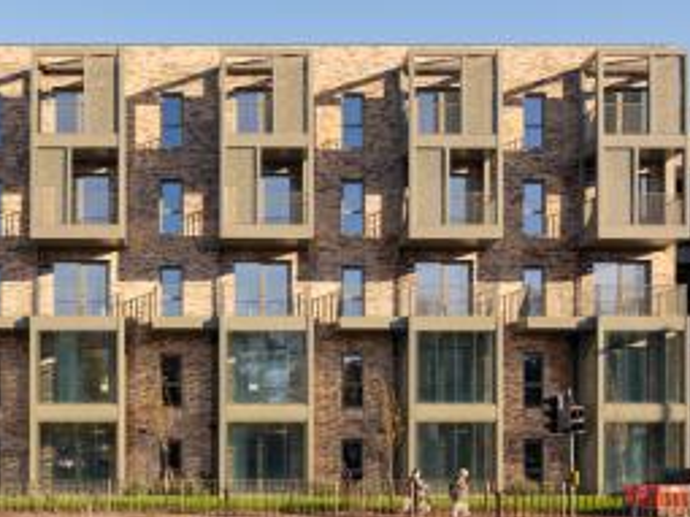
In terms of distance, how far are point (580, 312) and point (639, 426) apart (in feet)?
14.1

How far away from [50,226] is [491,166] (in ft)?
49.4

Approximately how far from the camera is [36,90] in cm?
4089

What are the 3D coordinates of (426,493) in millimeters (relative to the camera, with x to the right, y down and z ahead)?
(2358, 6946, 37324)

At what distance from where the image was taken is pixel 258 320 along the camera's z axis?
41719 mm

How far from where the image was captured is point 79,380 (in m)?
41.1

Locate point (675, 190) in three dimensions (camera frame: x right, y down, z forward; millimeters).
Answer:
(11313, -2348, 44097)

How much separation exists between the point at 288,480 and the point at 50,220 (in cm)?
1170

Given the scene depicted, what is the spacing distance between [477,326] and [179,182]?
37.1 ft

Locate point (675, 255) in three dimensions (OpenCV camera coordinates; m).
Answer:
(11.65, -0.11, 45.47)

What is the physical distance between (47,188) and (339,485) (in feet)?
45.0

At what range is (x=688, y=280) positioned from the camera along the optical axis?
4939 cm

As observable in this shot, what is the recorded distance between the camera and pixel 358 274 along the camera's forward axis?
1721 inches

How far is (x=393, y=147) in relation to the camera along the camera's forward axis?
1725 inches

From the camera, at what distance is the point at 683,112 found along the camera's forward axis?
143 feet

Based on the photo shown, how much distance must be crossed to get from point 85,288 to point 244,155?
719 cm

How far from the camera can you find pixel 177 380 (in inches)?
1682

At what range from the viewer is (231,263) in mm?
42961
